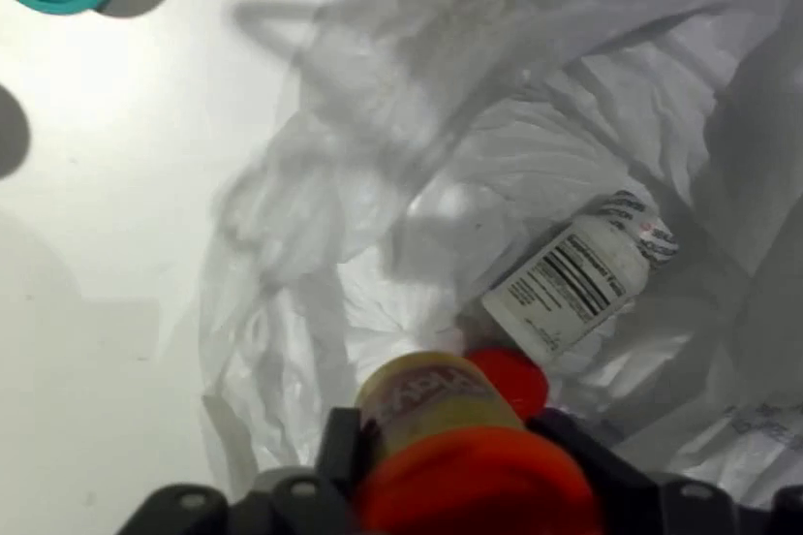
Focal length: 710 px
The depth of the black-striped white bottle is 32 centimeters.
End to end, the black-striped white bottle spans about 8 centimeters.
In reality, the black-striped white bottle is 5 centimeters wide.
The distance from the camera to the red-lidded yellow tub comes out to 13 centimeters.
